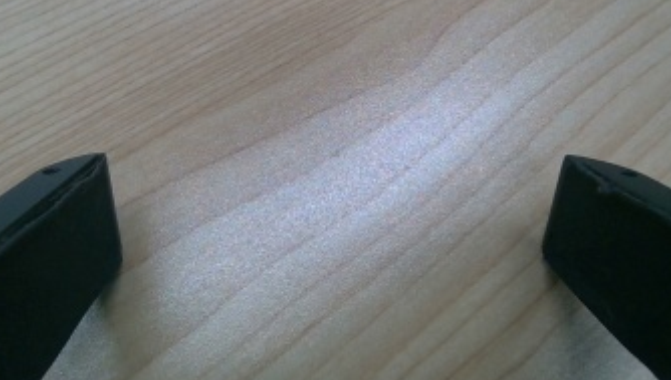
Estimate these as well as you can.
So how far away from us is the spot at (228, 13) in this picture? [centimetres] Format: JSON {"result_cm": 11.9}
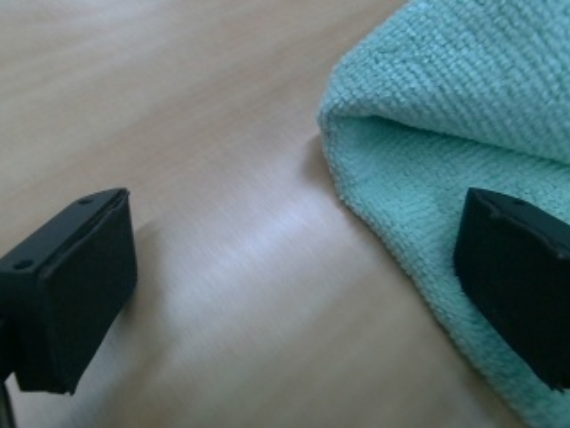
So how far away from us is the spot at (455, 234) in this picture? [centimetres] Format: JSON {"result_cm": 9.8}
